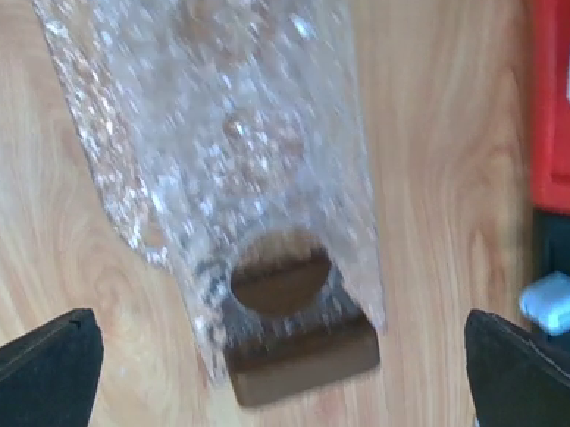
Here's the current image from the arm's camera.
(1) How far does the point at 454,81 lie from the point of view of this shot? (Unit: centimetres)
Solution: 29.5 centimetres
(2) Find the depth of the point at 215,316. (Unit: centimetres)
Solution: 23.4 centimetres
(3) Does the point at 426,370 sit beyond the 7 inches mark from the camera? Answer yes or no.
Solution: Yes
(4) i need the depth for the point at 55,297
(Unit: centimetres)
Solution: 29.3 centimetres
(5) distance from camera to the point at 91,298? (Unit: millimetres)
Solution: 297 millimetres
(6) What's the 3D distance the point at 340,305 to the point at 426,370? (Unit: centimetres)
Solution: 15.1 centimetres
